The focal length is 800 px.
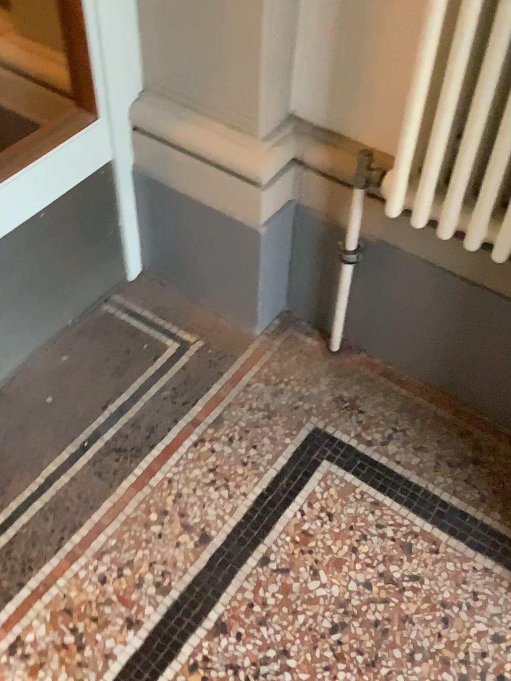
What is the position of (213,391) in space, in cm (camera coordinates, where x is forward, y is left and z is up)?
(158, 8, -10)

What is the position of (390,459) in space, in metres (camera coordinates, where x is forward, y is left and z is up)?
(1.49, -0.25, -0.22)

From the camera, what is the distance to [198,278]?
66.3 inches

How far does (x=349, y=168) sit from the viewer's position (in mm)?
1389

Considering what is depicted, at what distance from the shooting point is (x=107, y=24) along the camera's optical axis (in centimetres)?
134

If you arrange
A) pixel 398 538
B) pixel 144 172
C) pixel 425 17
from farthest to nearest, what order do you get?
1. pixel 144 172
2. pixel 398 538
3. pixel 425 17

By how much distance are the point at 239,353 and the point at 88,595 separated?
1.87 ft

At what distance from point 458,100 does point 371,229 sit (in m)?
0.36

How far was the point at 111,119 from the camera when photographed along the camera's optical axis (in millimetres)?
1454

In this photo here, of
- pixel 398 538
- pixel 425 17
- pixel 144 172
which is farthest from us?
pixel 144 172

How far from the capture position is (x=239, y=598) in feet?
4.28

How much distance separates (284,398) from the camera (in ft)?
5.16

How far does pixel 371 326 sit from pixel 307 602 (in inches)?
22.4

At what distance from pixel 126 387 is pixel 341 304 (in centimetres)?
46

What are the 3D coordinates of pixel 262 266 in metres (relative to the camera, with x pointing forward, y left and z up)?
(1.55, -0.01, 0.14)

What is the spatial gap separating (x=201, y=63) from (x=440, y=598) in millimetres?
987

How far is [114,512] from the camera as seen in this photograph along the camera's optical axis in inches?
55.2

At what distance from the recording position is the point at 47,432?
59.2 inches

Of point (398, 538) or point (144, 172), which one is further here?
point (144, 172)

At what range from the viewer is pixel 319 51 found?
1.35m

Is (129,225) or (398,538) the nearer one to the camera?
(398,538)

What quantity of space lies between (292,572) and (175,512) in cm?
23
